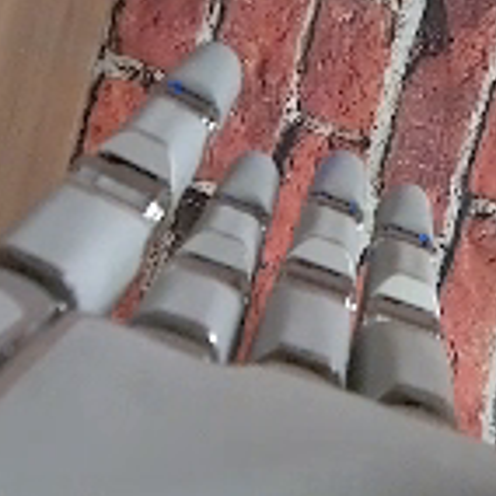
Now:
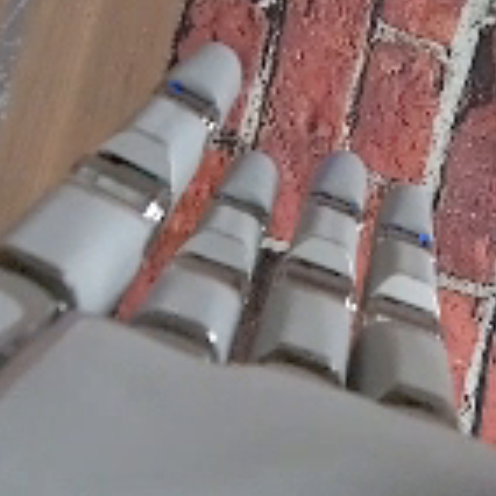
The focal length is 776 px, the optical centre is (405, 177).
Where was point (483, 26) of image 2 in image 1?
out of view
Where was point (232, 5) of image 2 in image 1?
out of view
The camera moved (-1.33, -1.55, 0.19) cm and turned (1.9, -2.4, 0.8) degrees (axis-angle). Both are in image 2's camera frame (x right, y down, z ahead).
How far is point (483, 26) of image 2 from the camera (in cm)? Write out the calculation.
In image 1: out of view, so can't triangulate
Estimated depth ≈ 56.7 cm
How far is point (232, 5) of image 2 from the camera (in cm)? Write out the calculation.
In image 1: out of view, so can't triangulate
Estimated depth ≈ 53.5 cm
